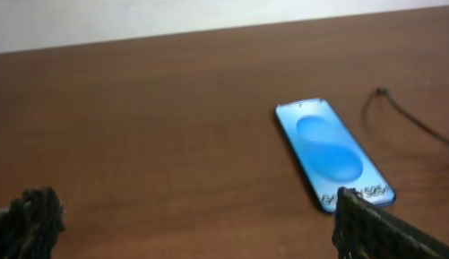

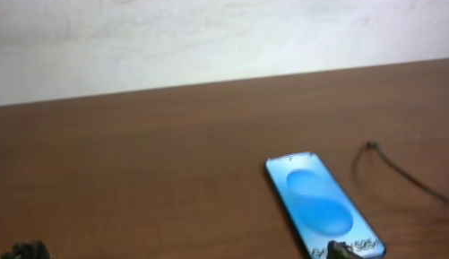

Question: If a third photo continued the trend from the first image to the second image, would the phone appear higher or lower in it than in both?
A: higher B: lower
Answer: B

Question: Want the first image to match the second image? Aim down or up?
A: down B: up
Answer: B

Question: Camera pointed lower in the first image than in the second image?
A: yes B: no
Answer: A

